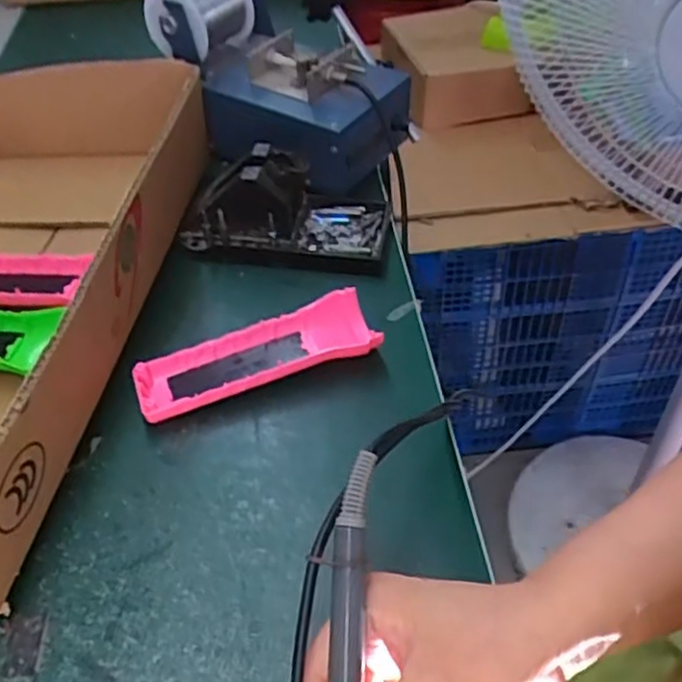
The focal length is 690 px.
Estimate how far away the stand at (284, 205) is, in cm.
52.7
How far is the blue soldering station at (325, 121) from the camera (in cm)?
59.3
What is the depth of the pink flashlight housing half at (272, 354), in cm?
44.7
